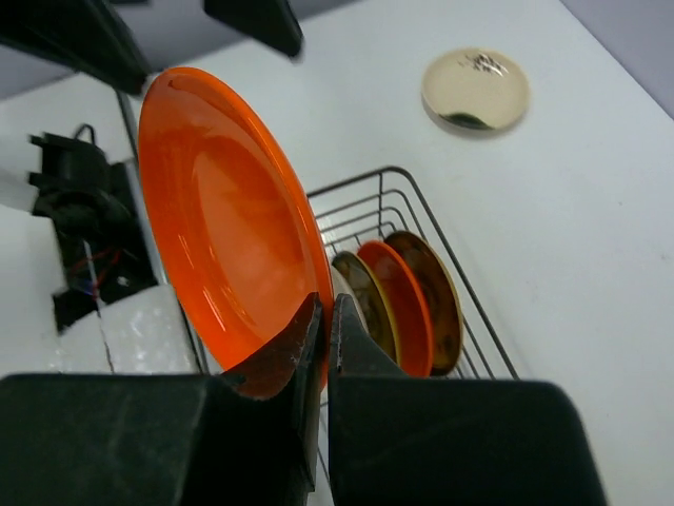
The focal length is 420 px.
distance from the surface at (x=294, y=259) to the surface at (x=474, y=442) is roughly 160 mm
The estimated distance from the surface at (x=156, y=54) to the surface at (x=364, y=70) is 343 mm.
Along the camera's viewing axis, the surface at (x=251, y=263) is 209 mm out.
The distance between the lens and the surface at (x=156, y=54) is 667 mm.
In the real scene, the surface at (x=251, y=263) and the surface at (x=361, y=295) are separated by 170 mm, point to point.
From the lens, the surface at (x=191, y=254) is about 232 mm away.
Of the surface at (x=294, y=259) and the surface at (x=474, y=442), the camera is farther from the surface at (x=294, y=259).
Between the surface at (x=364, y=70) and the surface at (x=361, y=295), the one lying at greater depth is the surface at (x=364, y=70).
